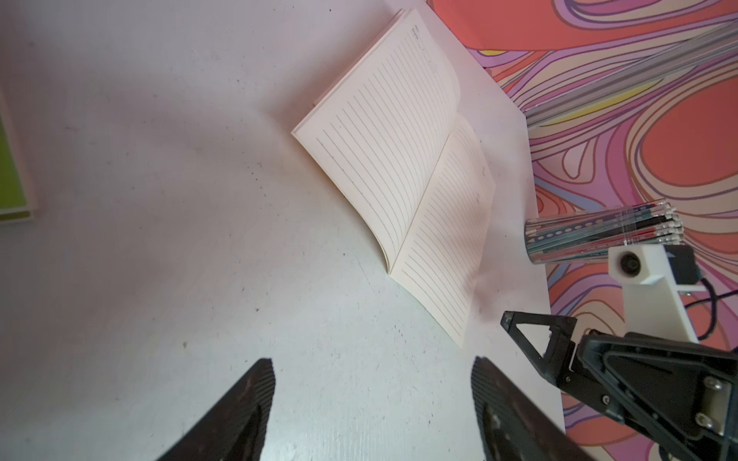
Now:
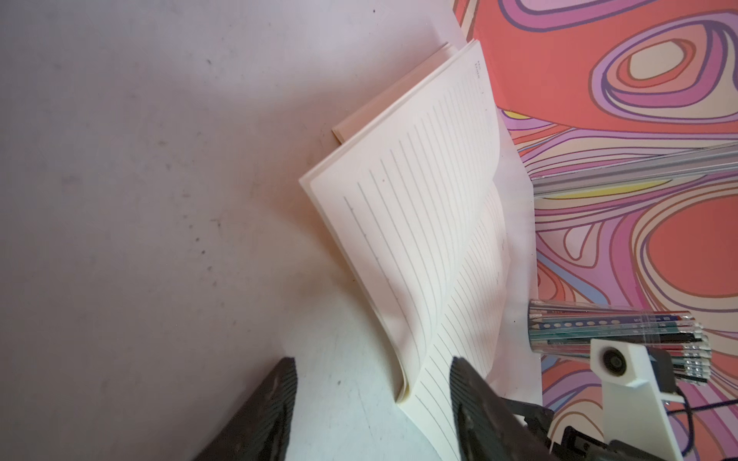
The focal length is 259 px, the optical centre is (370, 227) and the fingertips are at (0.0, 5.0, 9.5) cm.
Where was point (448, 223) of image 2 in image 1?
[405, 151]
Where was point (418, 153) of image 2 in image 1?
[368, 107]
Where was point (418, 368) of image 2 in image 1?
[396, 251]
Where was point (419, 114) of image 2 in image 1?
[366, 76]
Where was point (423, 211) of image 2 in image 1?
[379, 143]
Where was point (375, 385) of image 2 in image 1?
[370, 259]
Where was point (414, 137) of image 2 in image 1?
[365, 92]
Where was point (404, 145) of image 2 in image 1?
[358, 99]
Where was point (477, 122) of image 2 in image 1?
[422, 73]
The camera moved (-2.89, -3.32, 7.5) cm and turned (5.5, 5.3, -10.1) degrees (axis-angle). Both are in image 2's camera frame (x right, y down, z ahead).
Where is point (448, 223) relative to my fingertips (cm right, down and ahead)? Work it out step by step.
In image 1: (405, 151)
Lens distortion: small
Corrected for the turn = (405, 151) rotated by (-5.5, -5.3, 10.1) degrees = (391, 183)
Shift in x = 391 - 448 = -57 px
Pixels from centre = 391 - 370 = 21 px
Depth = (focal length * move right - pixels from centre * move ahead) / shift = (259 * (-2.89) - 21 * 7.5) / (-57) = (-748.51 - 157.5) / (-57) = -906.01 / (-57) = 15.9 cm
Right of the camera = (x - centre x) * depth / focal length = (448 - 370) * 15.9 / 259 = 4.8 cm
Down from the camera = (y - centre y) * depth / focal length = (223 - 227) * 15.9 / 259 = -0.2 cm
Offset = (right, down, depth) - fingertips = (4.8, -0.2, 15.9) - (0.0, 5.0, 9.5) = (4.8, -5.2, 6.4) cm
Would closing now pinch that exact spot? no
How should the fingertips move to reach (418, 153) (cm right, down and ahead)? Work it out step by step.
In image 1: (368, 107)
Lens distortion: small
Corrected for the turn = (368, 107) rotated by (-5.5, -5.3, 10.1) degrees = (363, 135)
Shift in x = 363 - 418 = -55 px
Pixels from centre = 363 - 370 = -7 px
Depth = (focal length * move right - pixels from centre * move ahead) / shift = (259 * (-2.89) - (-7) * 7.5) / (-55) = (-748.51 - (-52.5)) / (-55) = -696.01 / (-55) = 12.7 cm
Right of the camera: about 2.3 cm
Down from the camera: about -3.4 cm
Offset = (right, down, depth) - fingertips = (2.3, -3.4, 12.7) - (0.0, 5.0, 9.5) = (2.3, -8.4, 3.2) cm
Would closing now pinch that exact spot? no
